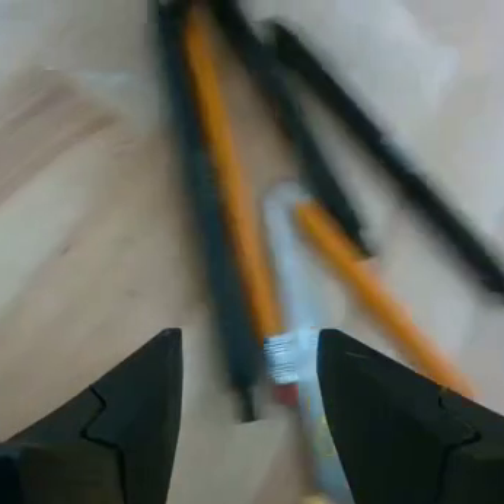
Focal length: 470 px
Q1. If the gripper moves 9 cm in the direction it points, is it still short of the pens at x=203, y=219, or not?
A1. no

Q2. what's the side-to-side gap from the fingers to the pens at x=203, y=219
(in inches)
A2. left 0.5 in

